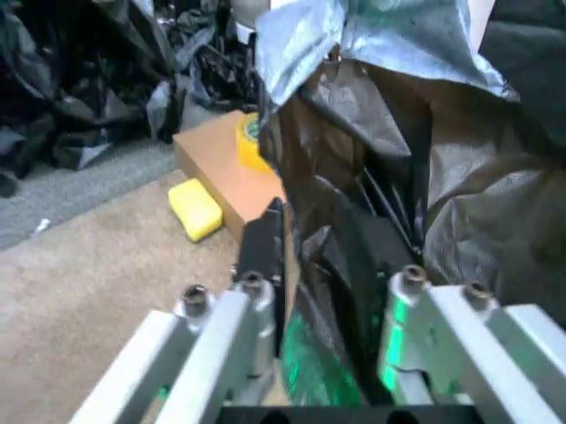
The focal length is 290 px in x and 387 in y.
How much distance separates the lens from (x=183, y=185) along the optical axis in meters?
0.595

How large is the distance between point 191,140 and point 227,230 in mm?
199

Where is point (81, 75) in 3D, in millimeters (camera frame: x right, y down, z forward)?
(-433, -225, 630)

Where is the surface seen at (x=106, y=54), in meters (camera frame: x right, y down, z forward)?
(-0.390, -0.268, 0.649)

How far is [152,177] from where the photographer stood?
0.651m

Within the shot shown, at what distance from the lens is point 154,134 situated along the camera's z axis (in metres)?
0.701

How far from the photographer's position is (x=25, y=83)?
0.568 meters

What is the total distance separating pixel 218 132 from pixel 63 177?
346mm

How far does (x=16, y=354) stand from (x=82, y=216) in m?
0.219

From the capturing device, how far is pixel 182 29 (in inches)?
38.49

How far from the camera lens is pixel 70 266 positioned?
0.490 m

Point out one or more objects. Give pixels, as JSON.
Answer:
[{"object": "garbage bag", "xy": [460, 177]}]

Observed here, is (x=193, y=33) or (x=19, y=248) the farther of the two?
(x=193, y=33)

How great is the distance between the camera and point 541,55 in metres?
0.327

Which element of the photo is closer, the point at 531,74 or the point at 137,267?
the point at 531,74

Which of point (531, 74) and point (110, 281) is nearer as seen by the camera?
point (531, 74)

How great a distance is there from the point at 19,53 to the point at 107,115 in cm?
16.1

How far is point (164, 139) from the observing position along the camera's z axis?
724 millimetres
